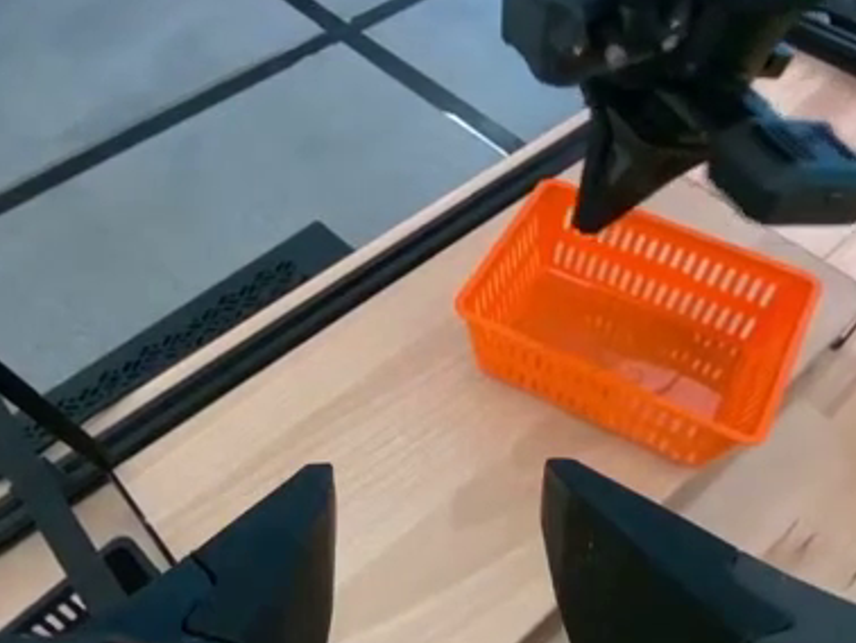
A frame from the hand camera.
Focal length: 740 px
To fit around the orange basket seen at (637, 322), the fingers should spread 15.9cm.
